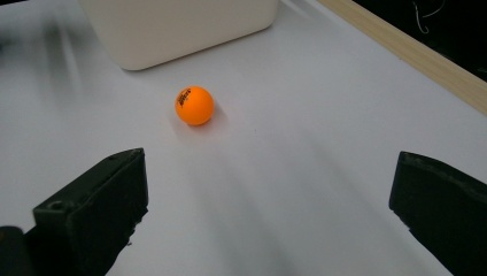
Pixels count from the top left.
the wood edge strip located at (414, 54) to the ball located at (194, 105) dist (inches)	13
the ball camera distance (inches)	10
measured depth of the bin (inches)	12
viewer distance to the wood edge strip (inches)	14
